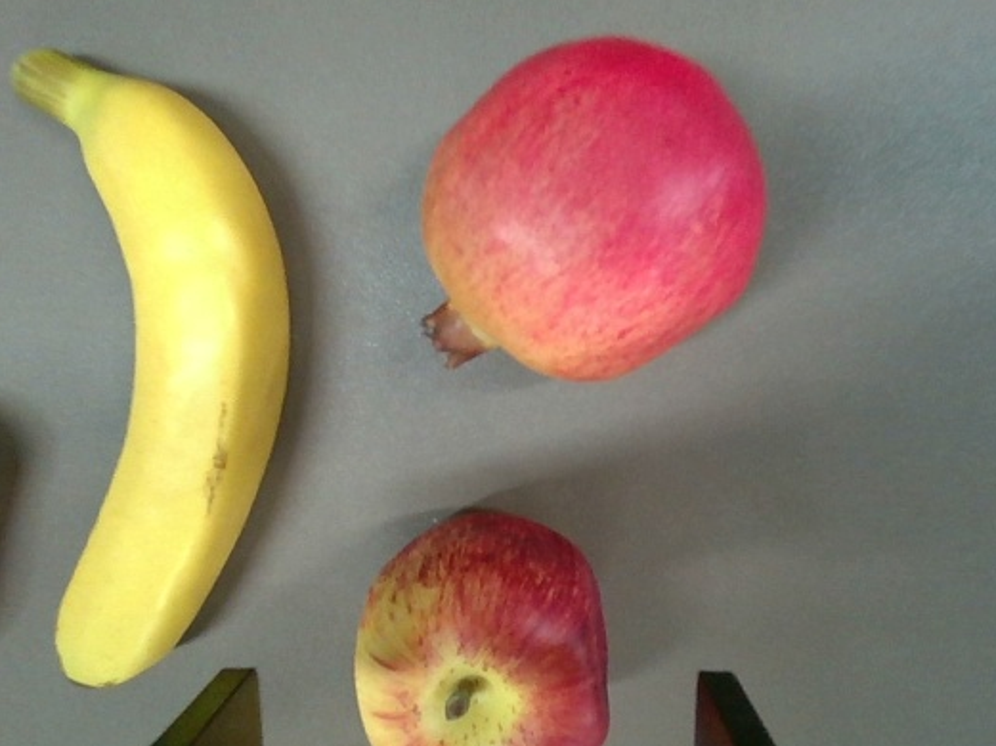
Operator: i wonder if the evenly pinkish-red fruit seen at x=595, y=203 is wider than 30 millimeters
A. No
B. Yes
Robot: B
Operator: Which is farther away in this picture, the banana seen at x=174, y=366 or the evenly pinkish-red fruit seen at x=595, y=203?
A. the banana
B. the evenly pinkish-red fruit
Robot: A
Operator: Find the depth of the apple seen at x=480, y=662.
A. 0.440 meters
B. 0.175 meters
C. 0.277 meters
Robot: B
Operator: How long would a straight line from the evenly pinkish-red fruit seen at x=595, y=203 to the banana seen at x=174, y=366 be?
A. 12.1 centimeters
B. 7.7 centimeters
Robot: A
